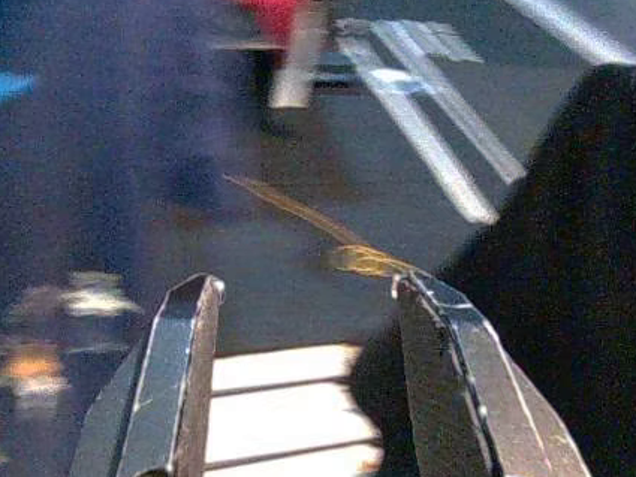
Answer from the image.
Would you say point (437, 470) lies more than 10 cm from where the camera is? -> No.
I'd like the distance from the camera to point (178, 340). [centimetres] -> Approximately 8 cm.
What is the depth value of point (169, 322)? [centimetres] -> Approximately 9 cm.
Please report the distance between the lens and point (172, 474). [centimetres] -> Approximately 7 cm.
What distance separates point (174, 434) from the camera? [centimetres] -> Approximately 7 cm.
